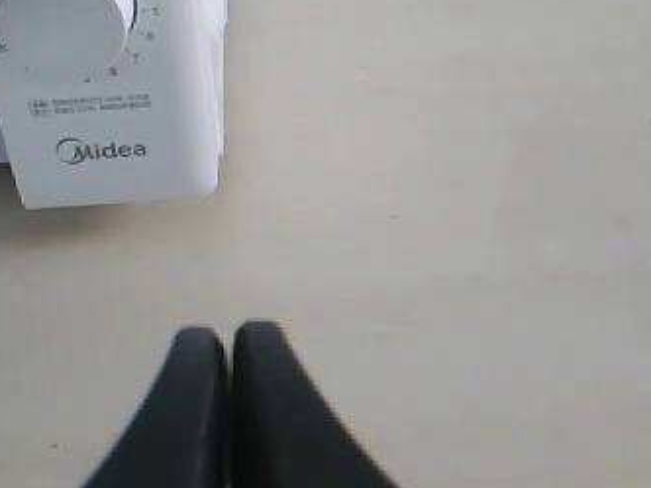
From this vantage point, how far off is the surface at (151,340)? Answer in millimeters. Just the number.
352
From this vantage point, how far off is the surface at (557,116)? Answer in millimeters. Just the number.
443
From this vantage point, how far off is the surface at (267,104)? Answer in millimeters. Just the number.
460
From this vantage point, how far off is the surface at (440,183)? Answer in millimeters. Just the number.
412
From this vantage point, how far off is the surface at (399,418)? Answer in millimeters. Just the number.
324
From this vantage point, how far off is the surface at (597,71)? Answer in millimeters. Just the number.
468
